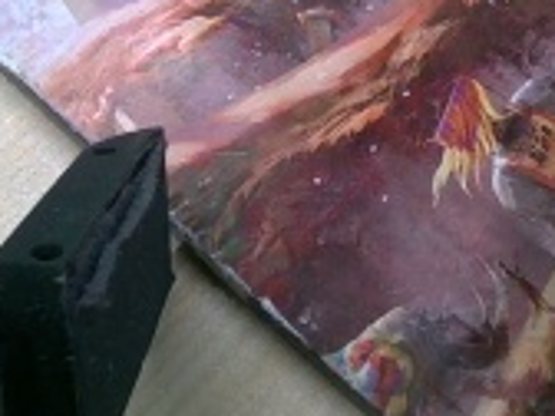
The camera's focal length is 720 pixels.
Query: What is the distance between the spot at pixel <64, 199> and the cover at <407, 1>, measured point to point? Report lengths in millimeters.
Result: roughly 77 mm
Query: What's the camera's distance to the cover at <407, 1>? Report lengths in millimeters.
Result: roughly 127 mm
Query: What is the distance between the spot at pixel <315, 245> and the spot at pixel <467, 64>, measured point to point? Report lengths in millimeters.
Result: roughly 43 mm
Query: Give the depth of the spot at pixel <137, 54> relative to the camera. Report lengths in millimeters.
Result: roughly 123 mm
Query: quick q: the spot at pixel <64, 199> under 57 mm from the cam?
Result: no
Query: Estimate depth: the spot at pixel <467, 64>. Report lengths in millimeters.
Result: roughly 122 mm
Query: Who's closer to the camera, the spot at pixel <378, 31> or the spot at pixel <71, 196>?
Result: the spot at pixel <71, 196>
Query: What's the range from the camera to the spot at pixel <474, 219>? Report lengths in millimeters.
Result: roughly 111 mm
